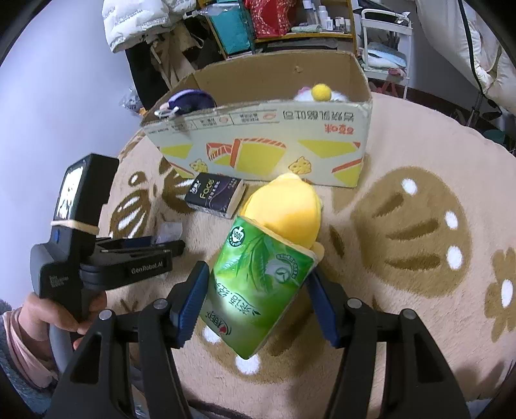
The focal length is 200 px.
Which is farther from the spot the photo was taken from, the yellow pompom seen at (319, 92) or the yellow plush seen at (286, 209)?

The yellow plush is deeper.

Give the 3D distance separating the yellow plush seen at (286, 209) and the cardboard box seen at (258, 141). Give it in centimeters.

Just about 7.0 centimeters.

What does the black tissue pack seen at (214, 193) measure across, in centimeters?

4.7 centimeters or so.

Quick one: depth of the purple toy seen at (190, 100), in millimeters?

Roughly 163 millimeters.

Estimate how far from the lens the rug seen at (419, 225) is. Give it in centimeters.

Roughly 16.1 centimeters from the viewpoint.

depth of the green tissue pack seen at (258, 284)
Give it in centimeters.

Roughly 9.5 centimeters from the viewpoint.

